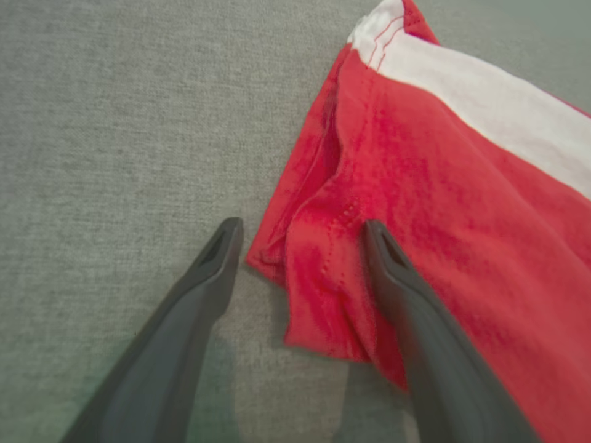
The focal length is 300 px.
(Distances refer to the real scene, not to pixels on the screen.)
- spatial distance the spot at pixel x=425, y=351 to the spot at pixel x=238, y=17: 150 millimeters
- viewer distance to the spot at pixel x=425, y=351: 64 millimeters
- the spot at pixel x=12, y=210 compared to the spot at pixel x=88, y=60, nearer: the spot at pixel x=12, y=210
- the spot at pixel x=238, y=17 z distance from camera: 133 millimeters
